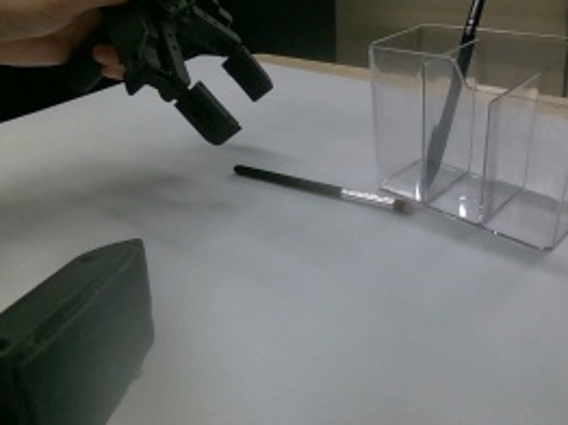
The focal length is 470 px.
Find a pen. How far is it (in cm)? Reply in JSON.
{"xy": [319, 187], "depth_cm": 33.8}
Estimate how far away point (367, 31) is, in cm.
173.1
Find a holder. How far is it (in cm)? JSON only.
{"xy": [521, 122], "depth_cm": 23.5}
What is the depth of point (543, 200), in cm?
24.7
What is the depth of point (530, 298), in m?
0.236
